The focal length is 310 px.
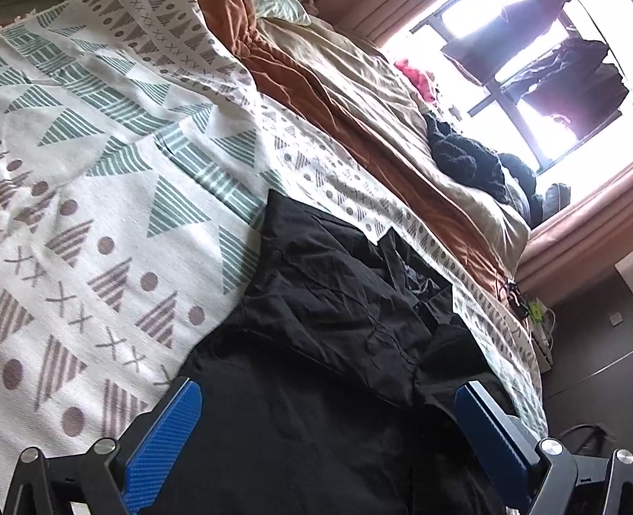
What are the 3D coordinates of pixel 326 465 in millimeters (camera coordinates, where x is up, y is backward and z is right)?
(-153, -194, 7)

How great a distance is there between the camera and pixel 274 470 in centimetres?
16.6

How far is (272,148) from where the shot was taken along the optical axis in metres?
0.43

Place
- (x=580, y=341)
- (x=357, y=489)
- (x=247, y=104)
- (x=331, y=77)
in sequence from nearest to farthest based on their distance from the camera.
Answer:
(x=357, y=489) < (x=247, y=104) < (x=331, y=77) < (x=580, y=341)

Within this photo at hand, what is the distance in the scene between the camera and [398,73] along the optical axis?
1.18 metres

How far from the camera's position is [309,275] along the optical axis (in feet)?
0.97

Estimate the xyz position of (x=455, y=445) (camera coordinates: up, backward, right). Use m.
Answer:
(-0.217, -0.290, 0.164)

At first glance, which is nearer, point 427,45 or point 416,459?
point 416,459

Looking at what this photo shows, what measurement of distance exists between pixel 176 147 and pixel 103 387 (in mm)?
254

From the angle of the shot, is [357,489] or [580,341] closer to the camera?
[357,489]

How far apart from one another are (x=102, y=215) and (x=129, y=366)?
11.8 centimetres

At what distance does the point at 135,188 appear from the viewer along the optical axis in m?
0.23

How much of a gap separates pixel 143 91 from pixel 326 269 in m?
0.33

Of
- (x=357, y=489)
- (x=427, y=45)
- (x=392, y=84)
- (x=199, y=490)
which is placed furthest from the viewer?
(x=427, y=45)

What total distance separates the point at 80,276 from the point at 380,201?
50.2 centimetres

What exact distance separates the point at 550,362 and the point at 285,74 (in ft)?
6.34

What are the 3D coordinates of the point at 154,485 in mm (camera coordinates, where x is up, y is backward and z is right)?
(-62, -61, -47)

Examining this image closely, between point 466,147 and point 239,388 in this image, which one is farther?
point 466,147

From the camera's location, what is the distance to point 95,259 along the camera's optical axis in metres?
0.18

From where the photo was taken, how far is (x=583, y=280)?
4.619 ft

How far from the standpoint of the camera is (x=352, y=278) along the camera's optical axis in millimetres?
320

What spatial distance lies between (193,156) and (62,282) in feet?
0.69

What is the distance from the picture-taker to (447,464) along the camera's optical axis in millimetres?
272
